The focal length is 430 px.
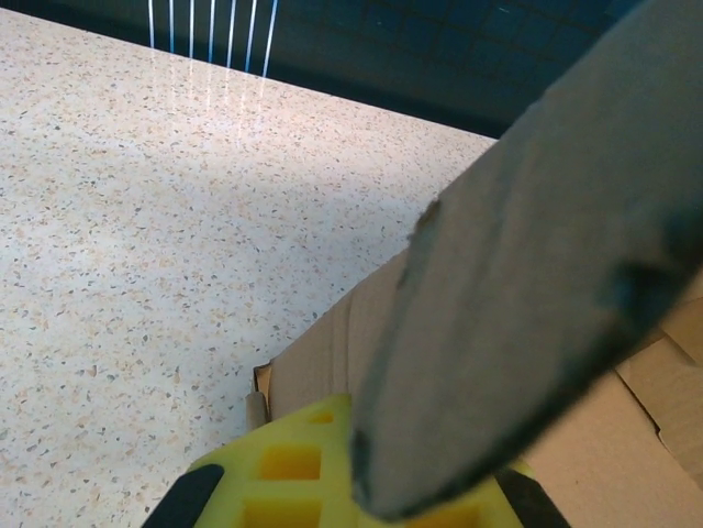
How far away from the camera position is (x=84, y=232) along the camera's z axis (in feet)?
0.861

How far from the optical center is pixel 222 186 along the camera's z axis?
320 mm

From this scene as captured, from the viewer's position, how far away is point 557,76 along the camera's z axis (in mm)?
455

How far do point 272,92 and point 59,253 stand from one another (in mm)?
248

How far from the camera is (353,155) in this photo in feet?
1.279

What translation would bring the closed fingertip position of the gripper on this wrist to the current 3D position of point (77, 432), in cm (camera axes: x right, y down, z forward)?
(-12.9, 4.5, 10.5)

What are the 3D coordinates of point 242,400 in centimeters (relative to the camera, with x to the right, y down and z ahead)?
(-5.9, 7.4, 22.9)

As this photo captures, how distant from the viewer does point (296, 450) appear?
70 mm

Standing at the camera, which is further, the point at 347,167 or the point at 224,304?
the point at 347,167

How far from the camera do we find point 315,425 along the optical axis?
7.7 cm

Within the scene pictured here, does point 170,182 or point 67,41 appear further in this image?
point 67,41

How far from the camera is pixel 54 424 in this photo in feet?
0.648

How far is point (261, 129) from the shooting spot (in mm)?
375

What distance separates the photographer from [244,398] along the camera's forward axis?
0.230 metres

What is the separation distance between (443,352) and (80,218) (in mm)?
281

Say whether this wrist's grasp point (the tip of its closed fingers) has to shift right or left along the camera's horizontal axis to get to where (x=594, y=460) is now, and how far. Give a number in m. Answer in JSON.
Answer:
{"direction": "right", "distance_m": 0.148}

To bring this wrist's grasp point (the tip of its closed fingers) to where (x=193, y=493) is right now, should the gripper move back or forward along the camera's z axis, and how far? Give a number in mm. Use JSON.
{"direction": "back", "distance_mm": 36}

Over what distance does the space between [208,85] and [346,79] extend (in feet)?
0.472

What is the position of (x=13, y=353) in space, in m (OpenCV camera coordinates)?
(-0.168, 0.045, 0.210)

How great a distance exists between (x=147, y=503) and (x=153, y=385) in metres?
0.055

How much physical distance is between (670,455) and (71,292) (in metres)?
0.386

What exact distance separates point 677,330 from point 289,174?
29.4cm

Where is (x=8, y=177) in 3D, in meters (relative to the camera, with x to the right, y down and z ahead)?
(-0.219, -0.055, 0.270)

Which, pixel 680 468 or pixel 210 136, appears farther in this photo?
pixel 210 136

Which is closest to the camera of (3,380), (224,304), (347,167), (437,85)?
(3,380)

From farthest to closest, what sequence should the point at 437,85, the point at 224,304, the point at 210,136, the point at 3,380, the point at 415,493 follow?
1. the point at 437,85
2. the point at 210,136
3. the point at 224,304
4. the point at 3,380
5. the point at 415,493

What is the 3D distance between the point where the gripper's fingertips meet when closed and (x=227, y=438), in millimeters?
148
